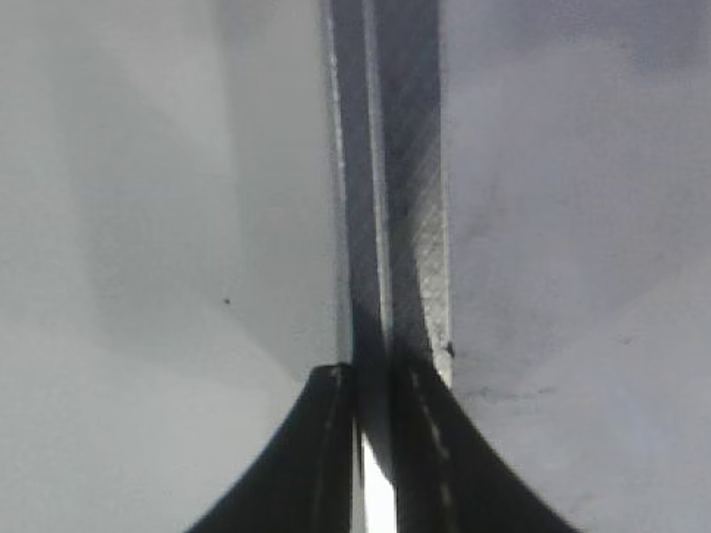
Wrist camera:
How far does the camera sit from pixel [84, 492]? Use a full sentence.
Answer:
Judging by eye, pixel [84, 492] is 139 millimeters from the camera.
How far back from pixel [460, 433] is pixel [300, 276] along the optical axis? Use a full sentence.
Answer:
Pixel [300, 276] sits deeper in the scene than pixel [460, 433], by 32 millimeters.
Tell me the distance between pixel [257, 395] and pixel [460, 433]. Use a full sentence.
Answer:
The distance from pixel [257, 395] to pixel [460, 433] is 51 millimeters.
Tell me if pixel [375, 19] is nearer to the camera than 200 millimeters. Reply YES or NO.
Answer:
YES
